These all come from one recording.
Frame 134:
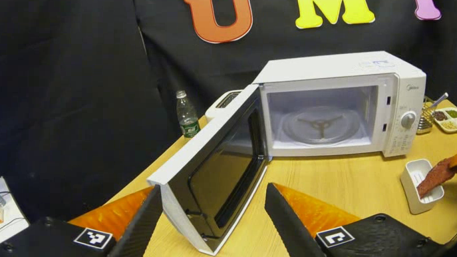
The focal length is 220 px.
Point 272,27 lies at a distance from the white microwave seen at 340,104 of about 0.47 meters.
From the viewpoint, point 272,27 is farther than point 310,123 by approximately 0.17 meters.
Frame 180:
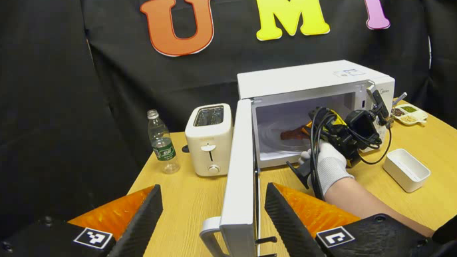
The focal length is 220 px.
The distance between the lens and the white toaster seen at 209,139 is 0.55 meters.
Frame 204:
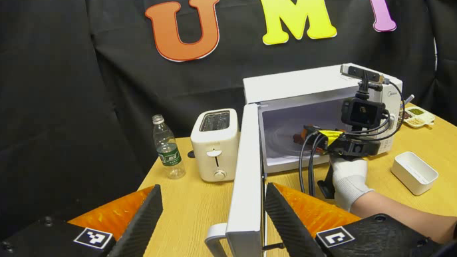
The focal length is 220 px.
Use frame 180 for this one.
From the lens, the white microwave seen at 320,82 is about 0.52 meters away.
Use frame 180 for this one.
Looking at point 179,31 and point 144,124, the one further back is point 144,124.
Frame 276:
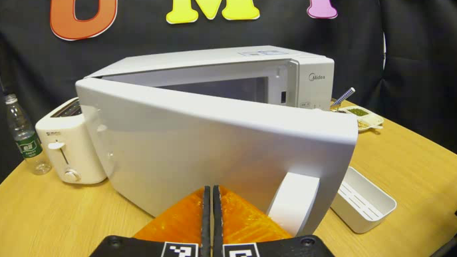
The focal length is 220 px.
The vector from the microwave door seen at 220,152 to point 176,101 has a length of 0.05 meters.
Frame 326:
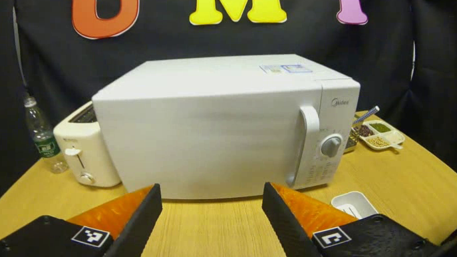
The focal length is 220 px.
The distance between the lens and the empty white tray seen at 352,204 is 0.34 meters.
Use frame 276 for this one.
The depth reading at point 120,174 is 0.28 meters.
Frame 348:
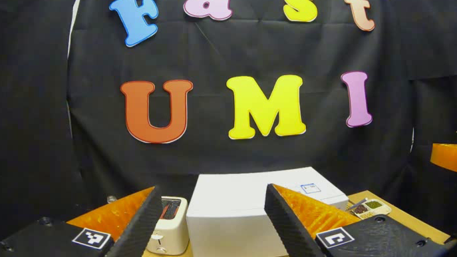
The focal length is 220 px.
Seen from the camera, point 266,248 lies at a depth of 0.48 meters.
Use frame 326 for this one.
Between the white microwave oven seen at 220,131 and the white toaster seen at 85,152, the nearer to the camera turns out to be the white microwave oven.
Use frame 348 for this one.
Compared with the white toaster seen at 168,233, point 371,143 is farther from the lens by 0.44 meters.
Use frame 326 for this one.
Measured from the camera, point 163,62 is 0.51 meters away.
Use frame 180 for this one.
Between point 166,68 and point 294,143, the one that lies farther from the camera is point 166,68.
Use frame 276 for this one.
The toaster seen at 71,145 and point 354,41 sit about 1.16 meters from each other.
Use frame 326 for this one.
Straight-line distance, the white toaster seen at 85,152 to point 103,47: 0.50 meters.
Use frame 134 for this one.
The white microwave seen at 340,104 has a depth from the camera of 0.68 meters.
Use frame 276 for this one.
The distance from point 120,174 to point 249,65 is 0.29 meters.
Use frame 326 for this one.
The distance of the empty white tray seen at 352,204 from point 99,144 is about 0.52 meters.
